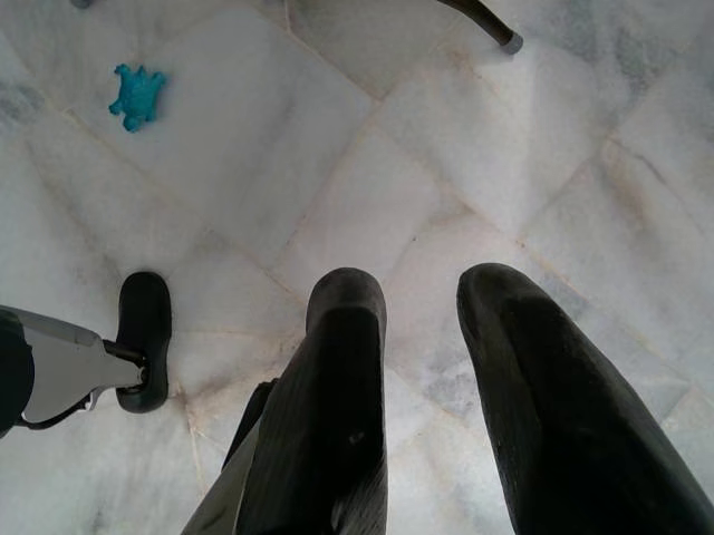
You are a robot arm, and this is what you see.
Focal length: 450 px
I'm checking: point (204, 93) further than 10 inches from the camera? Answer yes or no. Yes
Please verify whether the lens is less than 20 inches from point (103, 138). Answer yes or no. No
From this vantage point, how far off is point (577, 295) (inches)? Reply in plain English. 25.5 inches from the camera.
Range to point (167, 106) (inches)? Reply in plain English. 25.2 inches.
